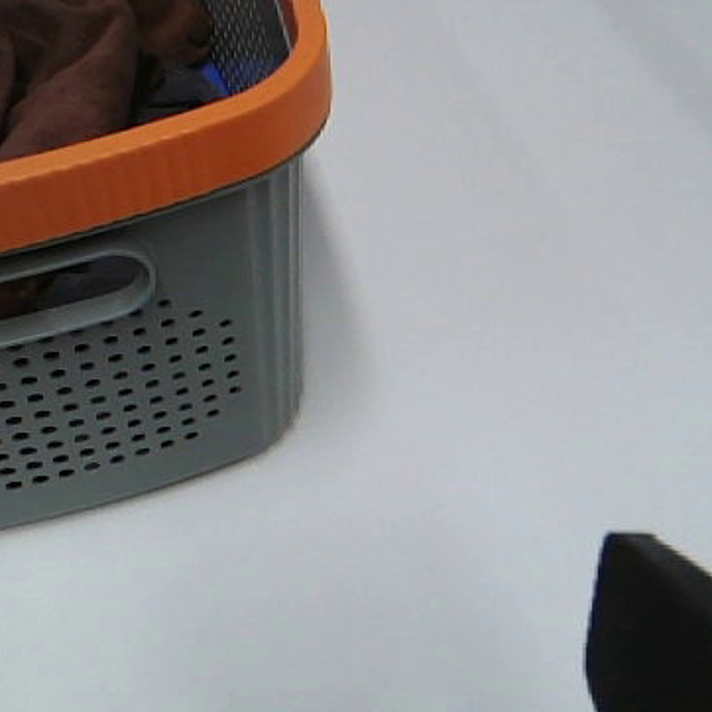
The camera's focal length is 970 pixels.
My hand camera: how far up or down to the orange-rimmed basket near (x=103, y=166) from my aim (inches)? Answer in a sentence.
Shift 1.0 inches up to line up.
is the orange-rimmed basket near (x=103, y=166) on the gripper's right side
True or false?
false
How far away along the pointing direction is the orange-rimmed basket near (x=103, y=166) from the gripper fingertips (inches)? Tell me briefly.
Around 6.6 inches to go.
